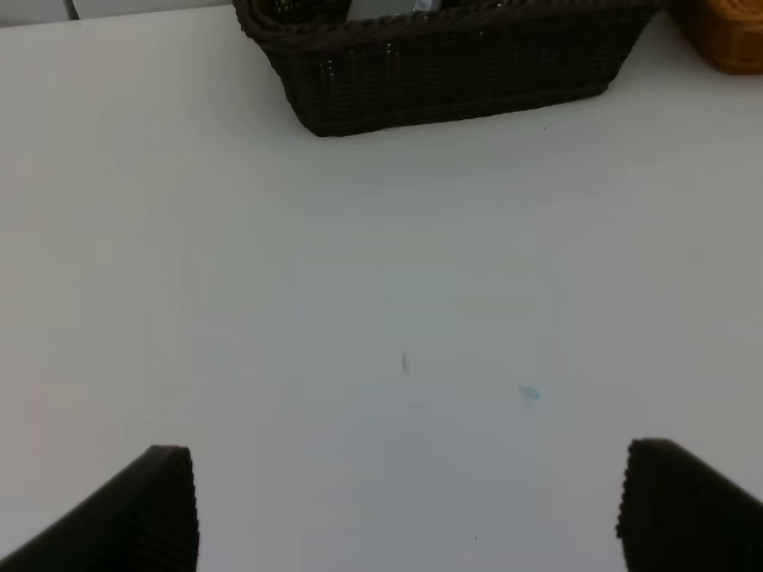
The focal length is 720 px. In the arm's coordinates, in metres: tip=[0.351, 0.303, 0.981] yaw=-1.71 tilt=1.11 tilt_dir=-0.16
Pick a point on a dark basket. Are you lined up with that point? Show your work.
Dark basket: at (472, 58)
Where the gripper would land if lowered straight down: below the image
Error right in the image ≈ 0.067 m
Error up in the image ≈ 0.396 m
Image right, in the arm's axes = (cos(yaw), sin(yaw)) = (cos(-1.71), sin(-1.71)) = (-0.139, -0.990)
Image up, in the arm's axes = (-sin(yaw), cos(yaw)) = (0.990, -0.139)
Move = error right × image right + error up × image up = 0.067 × (-0.139, -0.990) + 0.396 × (0.990, -0.139) = (0.383, -0.121) m
Target = tip + move = (0.351, 0.303) + (0.383, -0.121) = (0.734, 0.182) m
Length of the move = √(0.383² + (-0.121)²) = 0.402 m
Lined up (within 0.02 m)? 0.402 ≥ 0.02, so no
